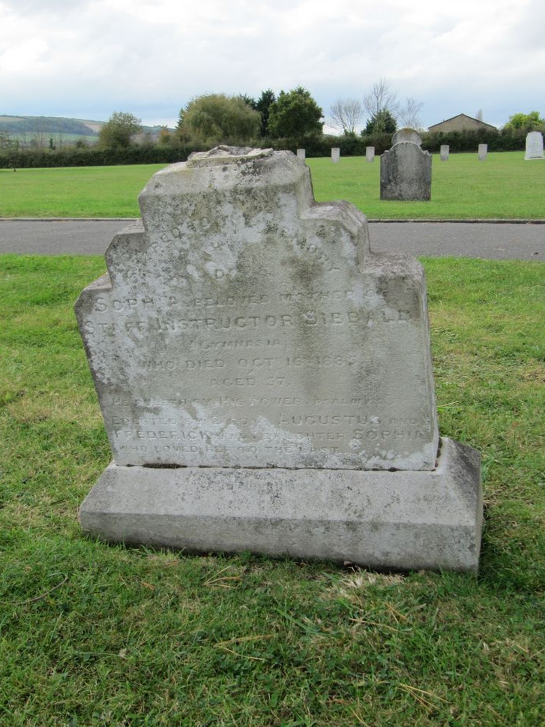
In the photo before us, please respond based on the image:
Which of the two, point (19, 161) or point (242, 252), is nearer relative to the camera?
point (242, 252)

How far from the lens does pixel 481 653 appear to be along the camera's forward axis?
2.41m

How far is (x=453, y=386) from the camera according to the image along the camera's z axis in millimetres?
4865

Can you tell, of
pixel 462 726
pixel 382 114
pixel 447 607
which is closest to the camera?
pixel 462 726

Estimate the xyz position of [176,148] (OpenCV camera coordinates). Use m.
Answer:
(-7.23, -16.14, 49.78)

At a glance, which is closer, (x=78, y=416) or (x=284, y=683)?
(x=284, y=683)

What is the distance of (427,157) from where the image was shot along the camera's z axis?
1563cm

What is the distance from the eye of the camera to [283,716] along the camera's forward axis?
2.27 meters

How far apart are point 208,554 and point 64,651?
0.86 meters

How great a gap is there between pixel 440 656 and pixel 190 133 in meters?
59.6

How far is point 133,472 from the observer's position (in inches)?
132

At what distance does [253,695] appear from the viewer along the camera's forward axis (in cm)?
234

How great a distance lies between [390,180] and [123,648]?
1497 cm

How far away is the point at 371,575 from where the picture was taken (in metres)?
2.96

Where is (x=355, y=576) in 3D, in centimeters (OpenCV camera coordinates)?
(37, 95, 294)

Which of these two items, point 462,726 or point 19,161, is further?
point 19,161

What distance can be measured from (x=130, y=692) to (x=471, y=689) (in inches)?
47.5

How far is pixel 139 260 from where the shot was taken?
2964 millimetres

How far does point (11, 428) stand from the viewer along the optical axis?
4.55 meters

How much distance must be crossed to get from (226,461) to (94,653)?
107 cm

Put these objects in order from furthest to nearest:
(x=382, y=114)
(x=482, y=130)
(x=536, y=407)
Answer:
(x=382, y=114)
(x=482, y=130)
(x=536, y=407)

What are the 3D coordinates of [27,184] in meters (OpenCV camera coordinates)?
(-10.23, -7.45, 27.55)

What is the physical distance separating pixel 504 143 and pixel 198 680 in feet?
169
